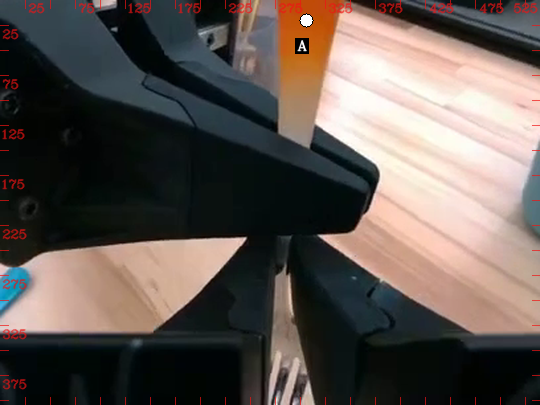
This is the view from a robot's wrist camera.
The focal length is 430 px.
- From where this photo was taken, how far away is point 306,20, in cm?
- 7.7 centimeters
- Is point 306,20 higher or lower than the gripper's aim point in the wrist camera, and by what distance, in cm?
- up by 5.4 centimeters
